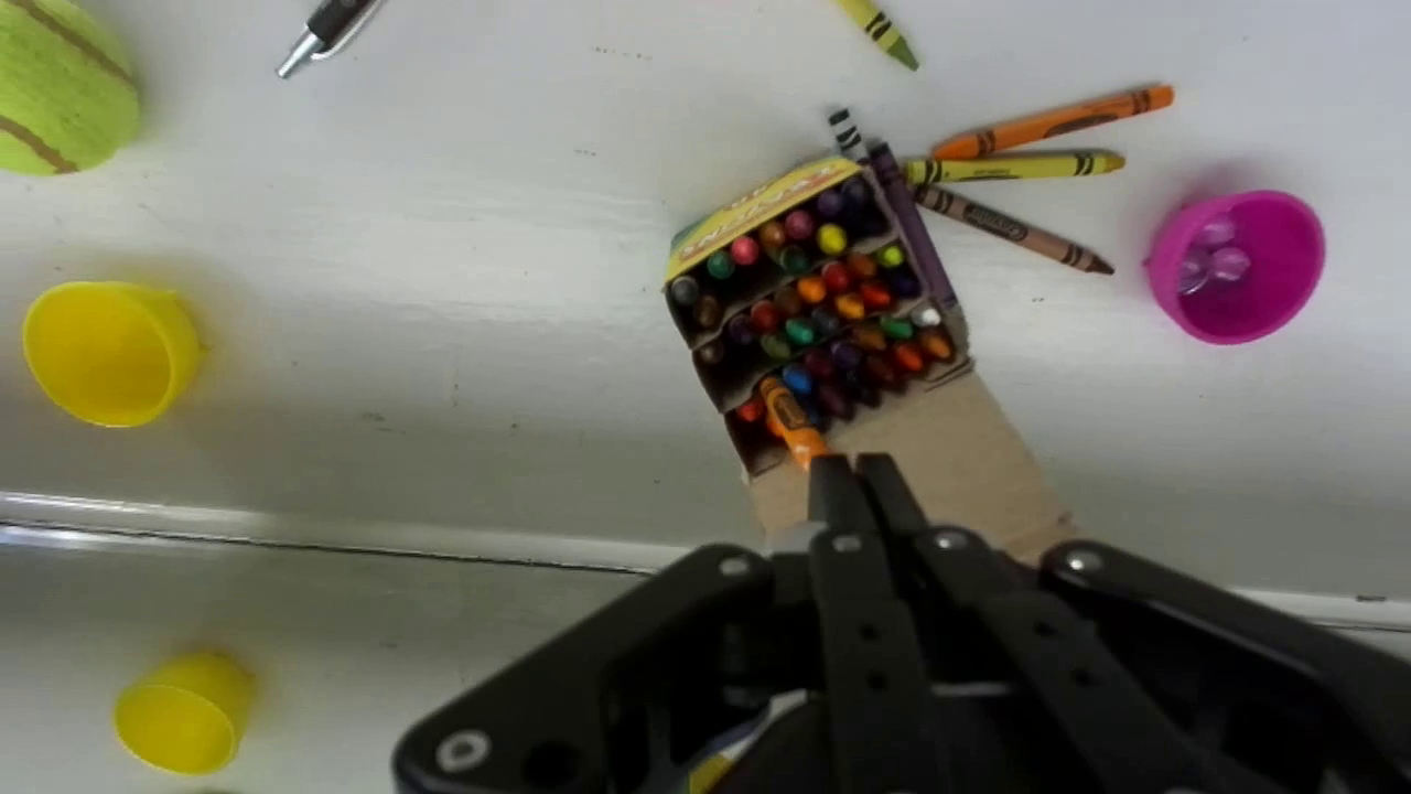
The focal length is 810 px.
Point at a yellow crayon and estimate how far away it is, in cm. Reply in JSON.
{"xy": [1075, 163], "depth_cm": 32.0}
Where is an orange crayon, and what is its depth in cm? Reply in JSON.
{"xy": [1045, 125], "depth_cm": 31.6}
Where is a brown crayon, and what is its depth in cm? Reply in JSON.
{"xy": [938, 200], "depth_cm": 32.5}
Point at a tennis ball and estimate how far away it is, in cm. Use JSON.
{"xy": [66, 73], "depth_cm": 27.1}
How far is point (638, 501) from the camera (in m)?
0.387
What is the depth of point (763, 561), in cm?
12.0
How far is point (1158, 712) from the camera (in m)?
0.082
